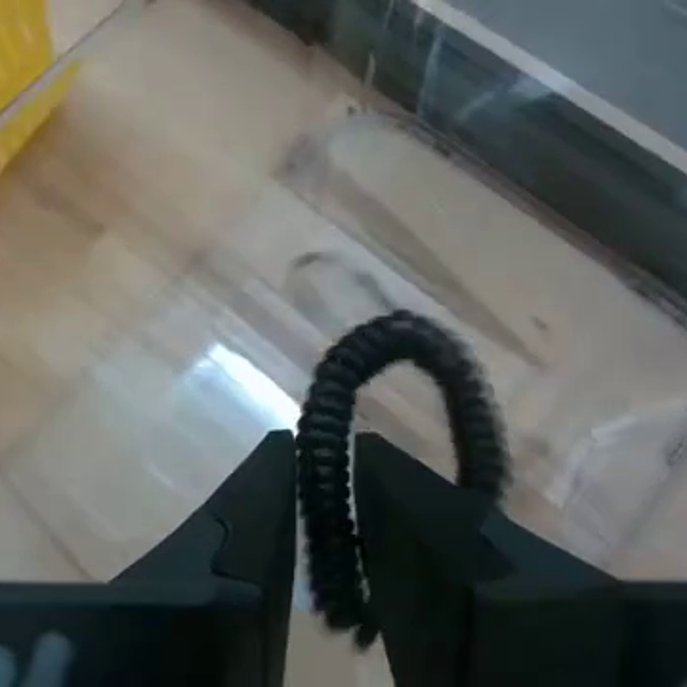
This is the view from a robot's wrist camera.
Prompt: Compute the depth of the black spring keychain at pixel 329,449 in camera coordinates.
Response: Roughly 9.7 cm.

